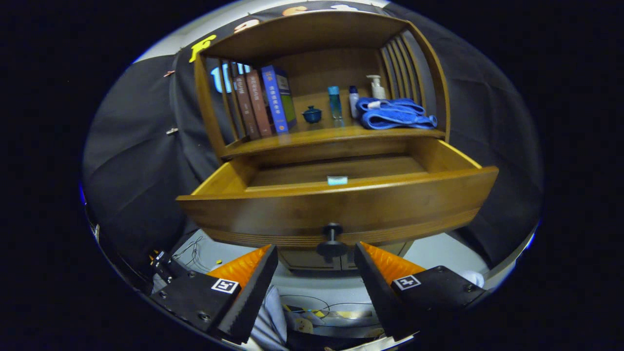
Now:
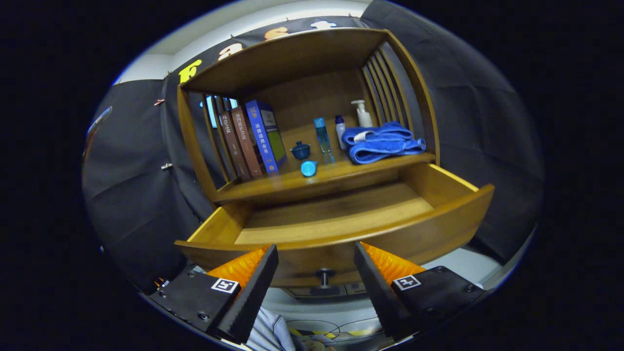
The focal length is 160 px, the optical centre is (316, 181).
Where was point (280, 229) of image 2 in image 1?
[285, 188]
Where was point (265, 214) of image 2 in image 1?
[271, 174]
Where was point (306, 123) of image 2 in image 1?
[320, 90]
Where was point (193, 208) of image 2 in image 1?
[196, 173]
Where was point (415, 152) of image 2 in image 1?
[426, 127]
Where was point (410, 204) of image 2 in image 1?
[416, 173]
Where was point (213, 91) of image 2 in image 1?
[229, 57]
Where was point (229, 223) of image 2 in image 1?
[235, 179]
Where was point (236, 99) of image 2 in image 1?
[251, 65]
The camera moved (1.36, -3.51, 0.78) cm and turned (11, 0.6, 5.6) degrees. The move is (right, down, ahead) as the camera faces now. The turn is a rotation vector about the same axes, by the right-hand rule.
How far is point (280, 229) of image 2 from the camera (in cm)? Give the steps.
Match in image 1: (285, 188)
Lens distortion: too large to triangulate
Depth by eye ≈ 36.7 cm
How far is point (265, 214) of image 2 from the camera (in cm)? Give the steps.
Match in image 1: (271, 174)
Lens distortion: too large to triangulate
Depth by eye ≈ 44.9 cm
